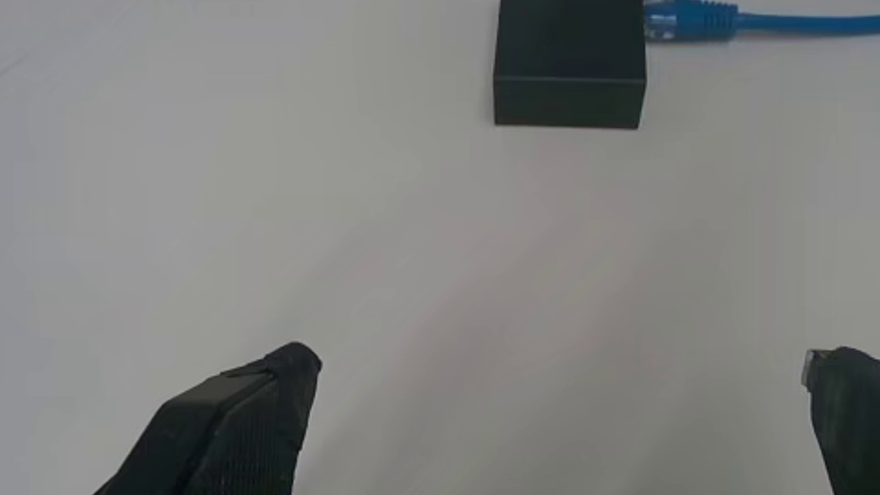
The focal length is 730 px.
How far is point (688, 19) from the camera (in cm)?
24.2
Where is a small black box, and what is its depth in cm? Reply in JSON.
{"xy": [569, 52], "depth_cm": 22.5}
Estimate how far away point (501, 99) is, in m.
0.227
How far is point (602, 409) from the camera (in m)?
0.183
